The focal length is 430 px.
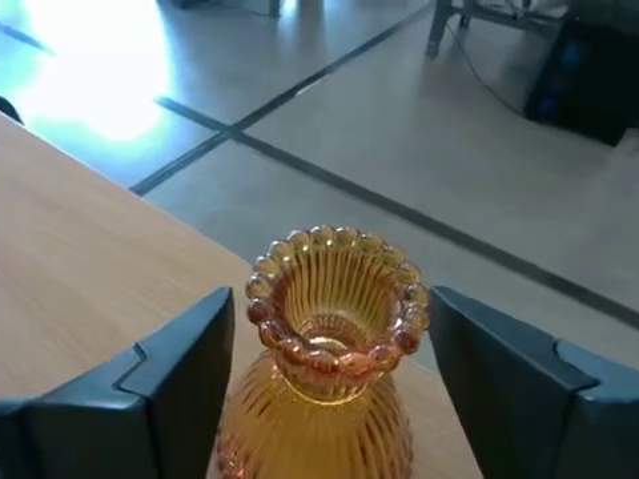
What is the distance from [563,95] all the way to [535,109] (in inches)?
5.65

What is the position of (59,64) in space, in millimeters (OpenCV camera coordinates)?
(-1537, -1034, 2457)

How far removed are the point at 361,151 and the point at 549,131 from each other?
1002 mm

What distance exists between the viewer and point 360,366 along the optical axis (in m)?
0.080

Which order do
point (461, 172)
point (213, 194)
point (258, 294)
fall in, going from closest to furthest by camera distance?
point (258, 294) → point (213, 194) → point (461, 172)

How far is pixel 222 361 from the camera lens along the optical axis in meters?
0.091

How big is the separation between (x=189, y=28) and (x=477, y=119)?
6.602 ft

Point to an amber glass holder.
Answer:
(332, 334)

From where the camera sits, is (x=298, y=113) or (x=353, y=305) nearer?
(x=353, y=305)

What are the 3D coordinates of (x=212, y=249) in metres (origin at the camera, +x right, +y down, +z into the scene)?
(-0.054, 0.005, 0.217)

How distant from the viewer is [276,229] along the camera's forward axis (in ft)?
5.342

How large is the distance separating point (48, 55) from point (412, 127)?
7.293 feet

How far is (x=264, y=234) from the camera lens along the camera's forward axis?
1.602 meters

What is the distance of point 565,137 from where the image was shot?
218.3cm

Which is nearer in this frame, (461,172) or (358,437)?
(358,437)

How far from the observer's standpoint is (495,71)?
2.671 m

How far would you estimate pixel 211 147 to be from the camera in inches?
77.97

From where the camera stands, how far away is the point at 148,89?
7.564 feet
